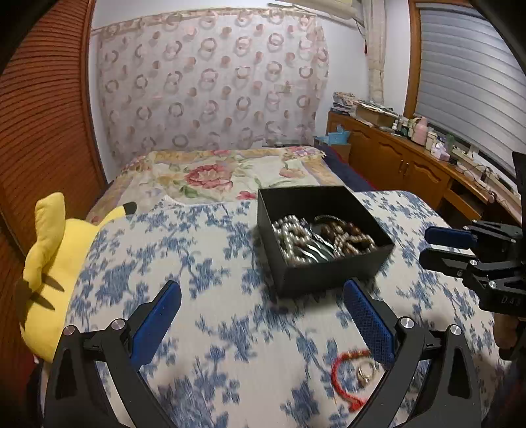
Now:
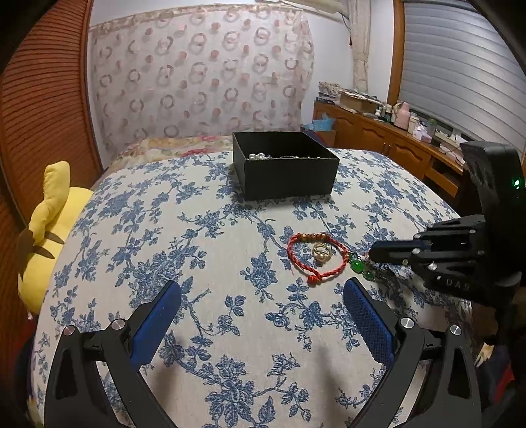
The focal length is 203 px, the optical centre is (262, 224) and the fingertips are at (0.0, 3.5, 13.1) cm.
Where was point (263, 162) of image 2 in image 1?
[307, 267]
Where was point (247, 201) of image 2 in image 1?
[281, 301]
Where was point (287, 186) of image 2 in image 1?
[331, 281]
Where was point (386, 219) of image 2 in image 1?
[428, 305]
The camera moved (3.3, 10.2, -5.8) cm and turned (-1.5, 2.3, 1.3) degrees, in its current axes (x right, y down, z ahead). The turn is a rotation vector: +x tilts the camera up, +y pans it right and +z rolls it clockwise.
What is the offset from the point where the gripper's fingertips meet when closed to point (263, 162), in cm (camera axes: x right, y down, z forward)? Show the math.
In image 1: (307, 267)
Lens distortion: small
With the camera's turn undone = (307, 267) rotated by (1.5, -2.3, -1.3) degrees = (299, 260)
Disparity in y = 260 − 162 = 98 px
Pixels from centre = 260 − 224 = 36 px
Depth = (focal length × move down − pixels from centre × move ahead) / disparity = (203 × 10.2 − 36 × (-5.8)) / 98 = (2070.6 − (-208.8)) / 98 = 2279.4 / 98 = 23.3 cm
Right of the camera ≈ 0.0 cm
Down from the camera ≈ -7.3 cm
Offset = (right, down, depth) − fingertips = (0.0, -7.3, 23.3) − (0.0, 3.5, 13.1) = (0.0, -10.8, 10.2) cm
Between the fingers? no
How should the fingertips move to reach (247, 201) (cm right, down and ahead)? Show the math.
In image 1: (281, 301)
Lens distortion: small
With the camera's turn undone = (281, 301) rotated by (1.5, -2.3, -1.3) degrees = (274, 294)
Disparity in y = 294 − 201 = 93 px
Pixels from centre = 294 − 224 = 70 px
Depth = (focal length × move down − pixels from centre × move ahead) / disparity = (203 × 10.2 − 70 × (-5.8)) / 93 = (2070.6 − (-406)) / 93 = 2476.6 / 93 = 26.6 cm
Right of the camera = (x − centre x) × depth / focal length = (247 − 262) × 26.6 / 203 = -2.0 cm
Down from the camera = (y − centre y) × depth / focal length = (201 − 224) × 26.6 / 203 = -3.0 cm
Offset = (right, down, depth) − fingertips = (-2.0, -3.0, 26.6) − (0.0, 3.5, 13.1) = (-2.0, -6.5, 13.5) cm
Between the fingers? no
